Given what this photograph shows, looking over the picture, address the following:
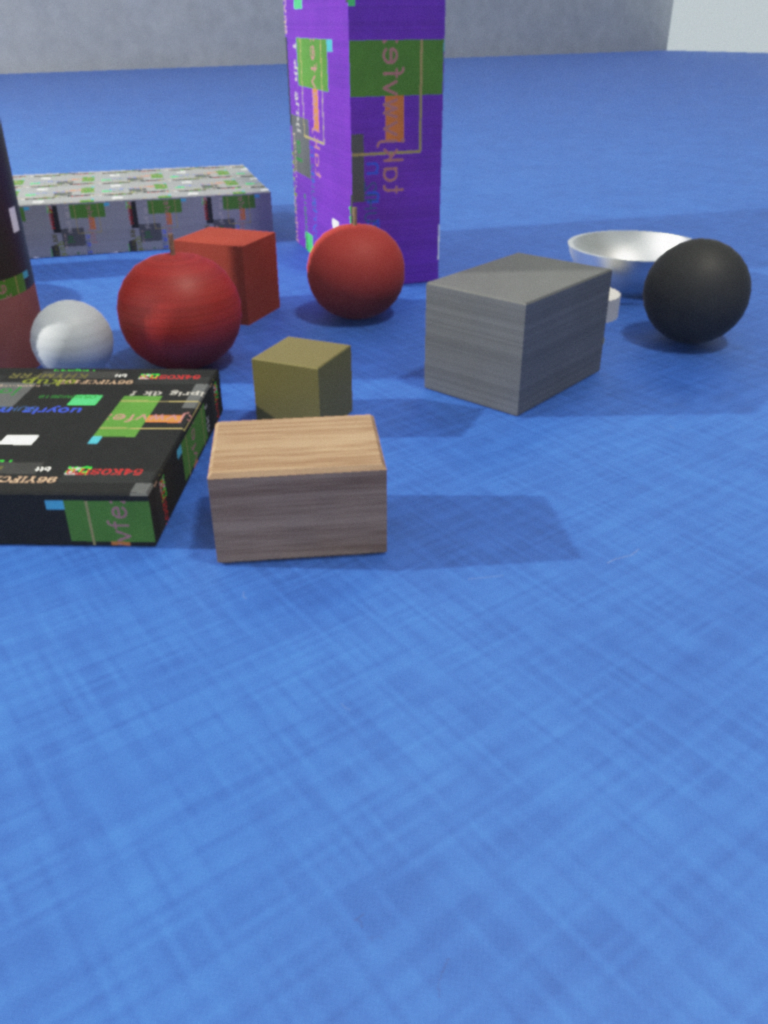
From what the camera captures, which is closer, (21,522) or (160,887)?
(160,887)

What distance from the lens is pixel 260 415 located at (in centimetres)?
38.4

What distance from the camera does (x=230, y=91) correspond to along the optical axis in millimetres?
2250

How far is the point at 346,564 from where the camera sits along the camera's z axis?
28.9 cm

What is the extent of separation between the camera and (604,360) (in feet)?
1.512

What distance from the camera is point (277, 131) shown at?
1427mm

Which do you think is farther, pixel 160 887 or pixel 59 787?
pixel 59 787

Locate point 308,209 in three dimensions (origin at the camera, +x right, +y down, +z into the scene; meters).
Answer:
(-0.058, -0.234, 0.658)

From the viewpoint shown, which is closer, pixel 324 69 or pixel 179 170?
pixel 324 69

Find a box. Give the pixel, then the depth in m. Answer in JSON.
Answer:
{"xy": [515, 330], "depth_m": 0.377}

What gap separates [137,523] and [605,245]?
437 mm

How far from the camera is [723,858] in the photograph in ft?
0.614

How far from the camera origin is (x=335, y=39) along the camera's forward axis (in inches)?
20.91

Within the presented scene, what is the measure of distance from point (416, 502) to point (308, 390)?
0.078m

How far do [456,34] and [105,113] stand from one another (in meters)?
2.995

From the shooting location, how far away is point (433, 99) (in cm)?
54.2

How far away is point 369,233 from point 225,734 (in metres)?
0.355

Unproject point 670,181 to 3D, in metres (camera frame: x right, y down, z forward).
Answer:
(0.326, -0.376, 0.967)
